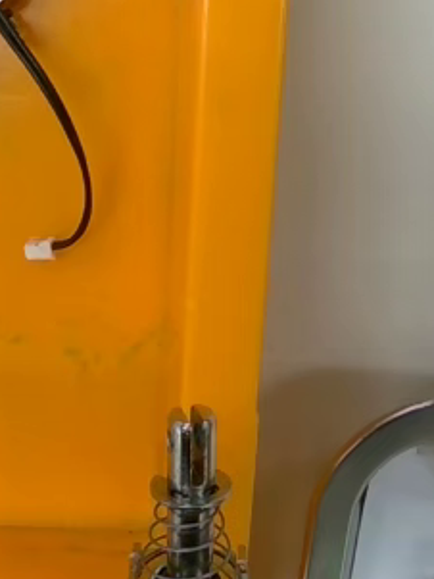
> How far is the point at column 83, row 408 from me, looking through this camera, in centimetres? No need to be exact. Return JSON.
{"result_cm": 23}
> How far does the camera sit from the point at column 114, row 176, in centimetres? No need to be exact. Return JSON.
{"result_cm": 21}
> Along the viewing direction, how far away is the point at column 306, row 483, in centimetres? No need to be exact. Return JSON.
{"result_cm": 24}
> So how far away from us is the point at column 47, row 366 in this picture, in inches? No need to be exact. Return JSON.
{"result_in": 9}
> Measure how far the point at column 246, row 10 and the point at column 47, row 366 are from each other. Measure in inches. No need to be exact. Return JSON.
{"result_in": 5}
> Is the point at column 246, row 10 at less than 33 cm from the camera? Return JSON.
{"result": true}
